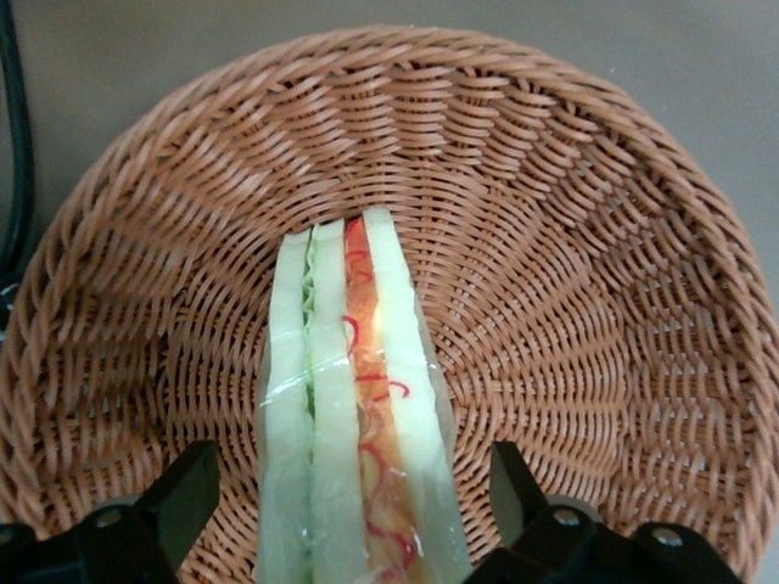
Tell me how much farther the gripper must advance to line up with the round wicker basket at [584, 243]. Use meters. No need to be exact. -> 0.07 m
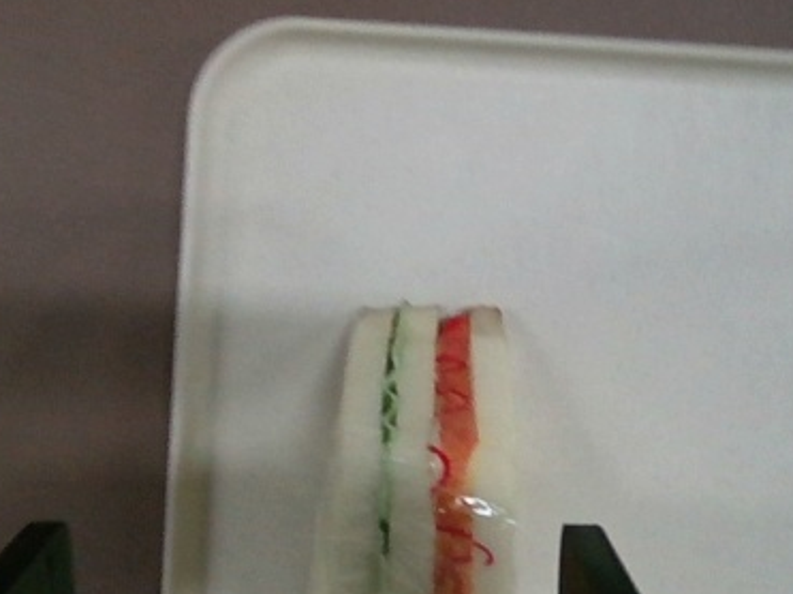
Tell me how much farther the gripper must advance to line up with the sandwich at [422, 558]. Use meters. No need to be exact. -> 0.04 m
